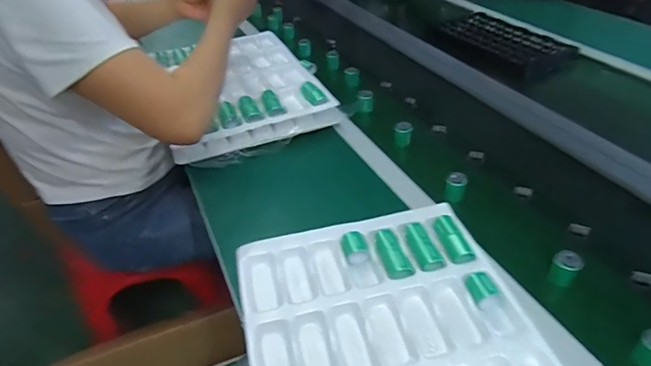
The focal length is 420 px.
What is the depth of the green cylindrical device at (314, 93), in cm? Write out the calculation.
Edges: (303, 83), (324, 103)
Actual size ≈ 5.7 cm
Apparent size = √((324 − 303)² + (103 − 83)²) = 29 px
Distance from the camera = focal length × actual size / apparent size = 420 × 5.7 / 29 = 82.6 cm
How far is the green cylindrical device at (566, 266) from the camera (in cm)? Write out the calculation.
Edges: (575, 252), (552, 283)
Actual size ≈ 5.0 cm
Apparent size = √((575 − 552)² + (283 − 252)²) = 39 px
Distance from the camera = focal length × actual size / apparent size = 420 × 5.0 / 39 = 53.8 cm
